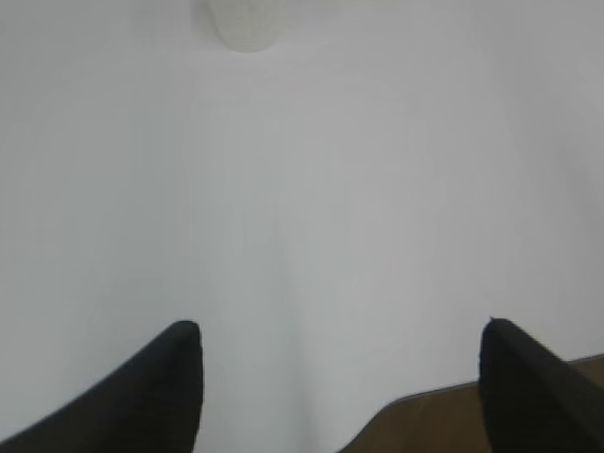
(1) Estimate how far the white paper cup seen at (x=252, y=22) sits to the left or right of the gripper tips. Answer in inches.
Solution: Left: 2.7 inches
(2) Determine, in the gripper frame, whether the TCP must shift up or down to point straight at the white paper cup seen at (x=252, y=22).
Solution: Up
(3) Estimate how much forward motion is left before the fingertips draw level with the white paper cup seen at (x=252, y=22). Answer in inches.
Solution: 13.7 inches
